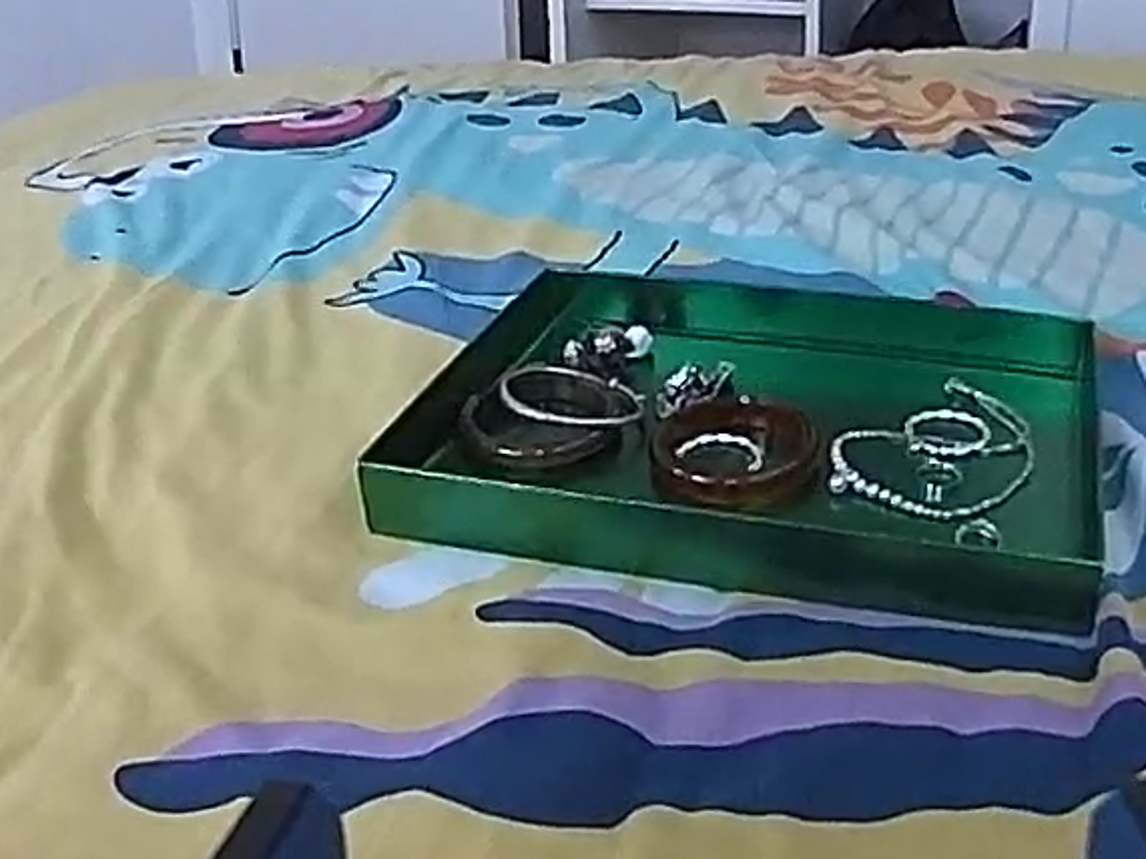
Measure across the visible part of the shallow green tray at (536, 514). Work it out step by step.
Real size ≈ 31.5 cm
Opposite edges: (417, 396), (1101, 479)
Size in pixels = √((1101 - 417)² + (479 - 396)²) = 689 px
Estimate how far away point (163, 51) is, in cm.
250.2
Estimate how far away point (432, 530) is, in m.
0.503
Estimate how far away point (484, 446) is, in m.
0.556
